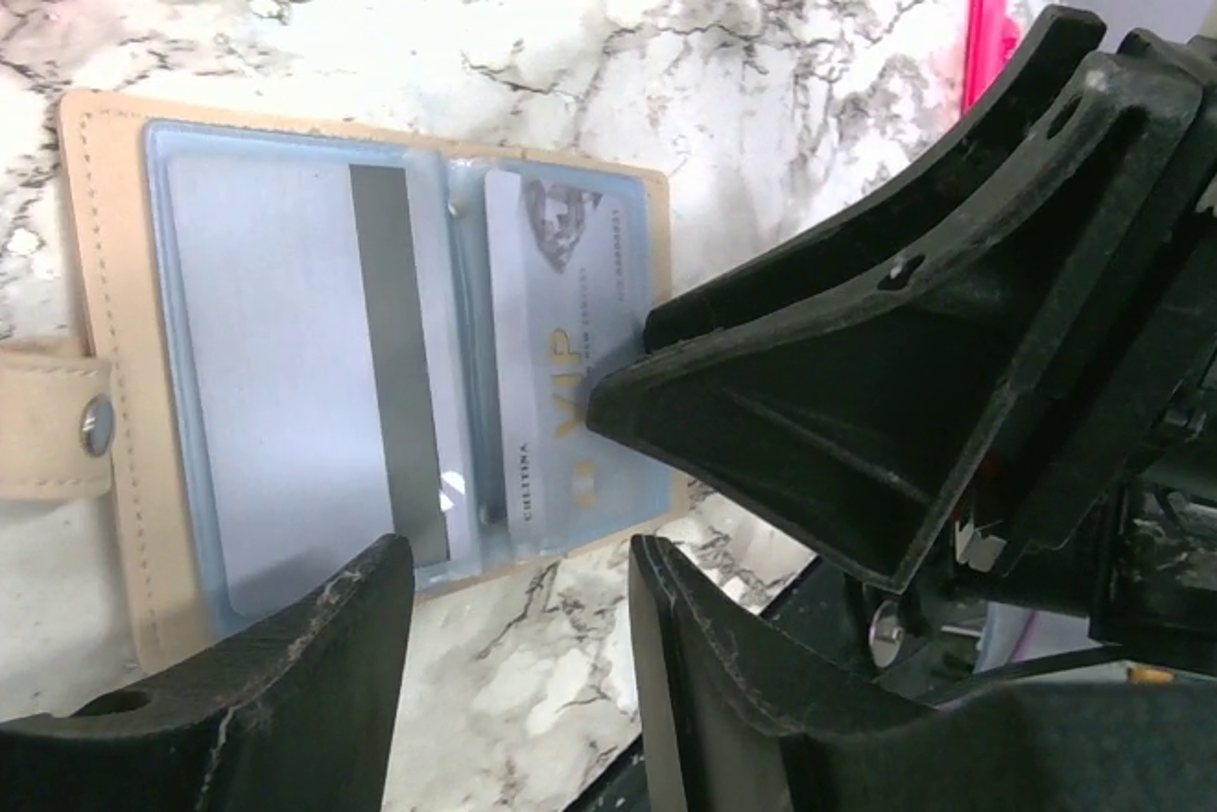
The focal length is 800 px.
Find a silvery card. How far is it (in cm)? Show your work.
Pixel: (563, 216)
Edges: (567, 169), (591, 540)
Apparent span = sqrt((591 - 567)^2 + (540 - 169)^2) = 372 px
Actual span: about 9.9 cm
Depth = focal length * actual span / apparent span = 800 * 9.9 / 372 = 21.3 cm
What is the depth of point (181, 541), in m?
0.151
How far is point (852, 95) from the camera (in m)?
0.315
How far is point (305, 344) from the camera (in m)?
0.160
